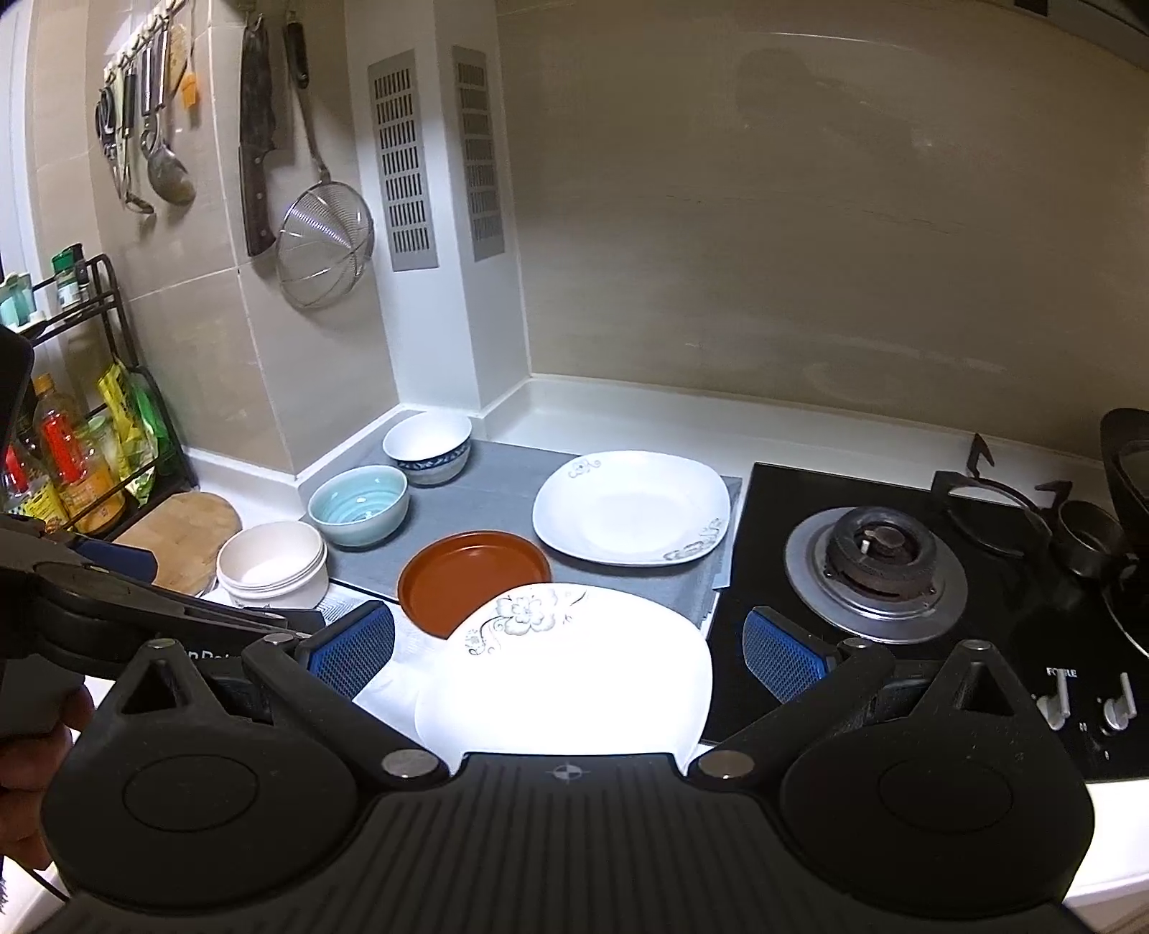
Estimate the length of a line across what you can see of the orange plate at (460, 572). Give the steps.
Actual span ≈ 15.0 cm
Opposite edges: (404, 609), (529, 541)
Span in pixels = √((529 - 404)² + (609 - 541)²) = 142 px
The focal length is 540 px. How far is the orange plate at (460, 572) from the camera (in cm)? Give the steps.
Distance = focal length × actual span / span in pixels = 540 × 15.0 / 142 = 57.0 cm
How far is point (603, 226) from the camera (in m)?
0.699
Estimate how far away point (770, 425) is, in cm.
73.0
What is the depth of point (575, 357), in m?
0.829
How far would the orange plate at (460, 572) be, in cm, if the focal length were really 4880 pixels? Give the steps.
Distance = focal length × actual span / span in pixels = 4880 × 15.0 / 142 = 515.5 cm
